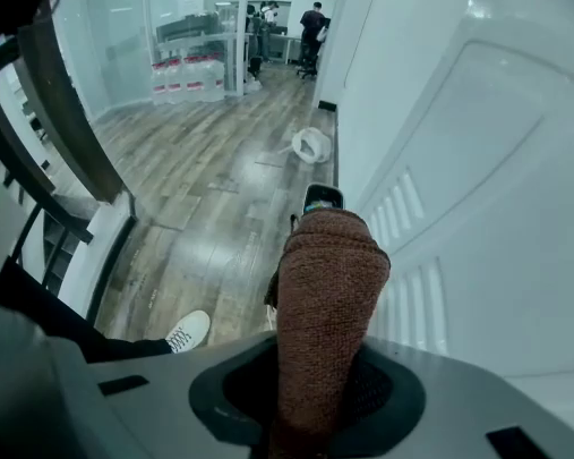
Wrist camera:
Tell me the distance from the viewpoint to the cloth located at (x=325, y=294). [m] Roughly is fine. 0.07 m
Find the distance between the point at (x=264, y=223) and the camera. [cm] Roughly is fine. 88 cm
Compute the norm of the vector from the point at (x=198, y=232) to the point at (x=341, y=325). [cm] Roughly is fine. 89 cm
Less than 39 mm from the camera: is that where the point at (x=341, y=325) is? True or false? false
